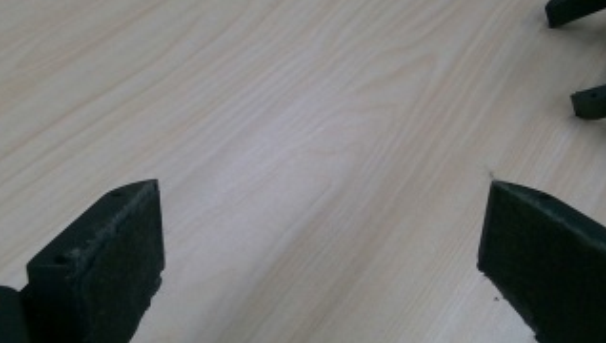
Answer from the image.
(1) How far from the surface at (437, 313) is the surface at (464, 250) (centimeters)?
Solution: About 3.8 cm.
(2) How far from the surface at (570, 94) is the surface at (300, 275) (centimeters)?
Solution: About 22.5 cm.
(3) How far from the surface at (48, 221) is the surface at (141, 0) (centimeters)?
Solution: About 16.4 cm.
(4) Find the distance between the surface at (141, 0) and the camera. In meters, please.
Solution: That's 0.281 m.
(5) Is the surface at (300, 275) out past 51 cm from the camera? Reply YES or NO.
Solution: NO.
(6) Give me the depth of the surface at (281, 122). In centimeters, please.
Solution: It's 24.7 cm away.
